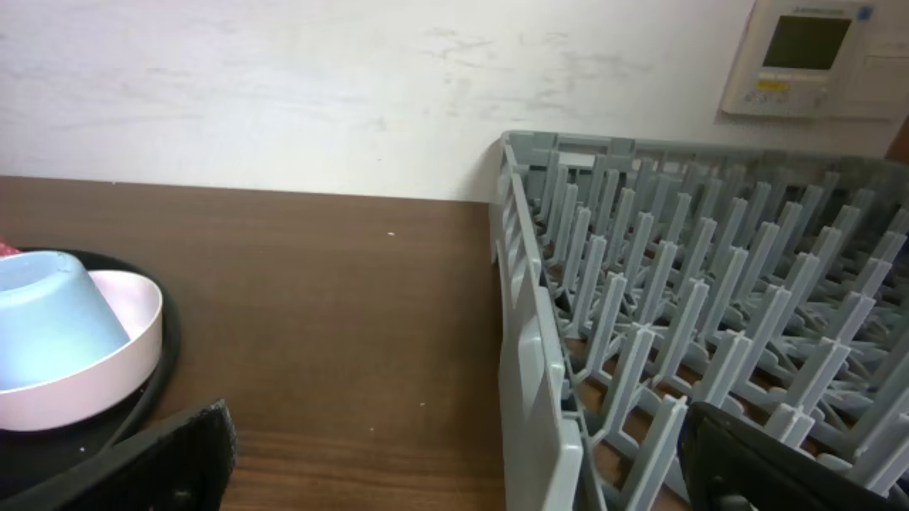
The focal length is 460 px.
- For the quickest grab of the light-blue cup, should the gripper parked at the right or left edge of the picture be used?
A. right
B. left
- B. left
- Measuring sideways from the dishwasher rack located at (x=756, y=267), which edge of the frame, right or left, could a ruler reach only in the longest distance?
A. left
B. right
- A. left
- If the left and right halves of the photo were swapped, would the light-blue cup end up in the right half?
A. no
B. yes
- B. yes
